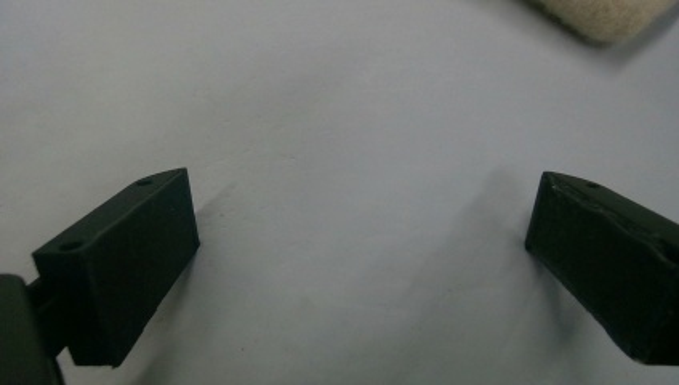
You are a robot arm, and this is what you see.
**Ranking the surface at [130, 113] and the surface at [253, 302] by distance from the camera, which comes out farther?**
surface at [130, 113]

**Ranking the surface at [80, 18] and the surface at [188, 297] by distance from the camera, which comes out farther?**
surface at [80, 18]

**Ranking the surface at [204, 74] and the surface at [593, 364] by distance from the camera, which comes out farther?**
surface at [204, 74]

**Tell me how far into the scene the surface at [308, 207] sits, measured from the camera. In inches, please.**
4.0

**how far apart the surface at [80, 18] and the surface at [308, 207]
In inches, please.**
4.6

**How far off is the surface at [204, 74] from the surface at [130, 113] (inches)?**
1.1

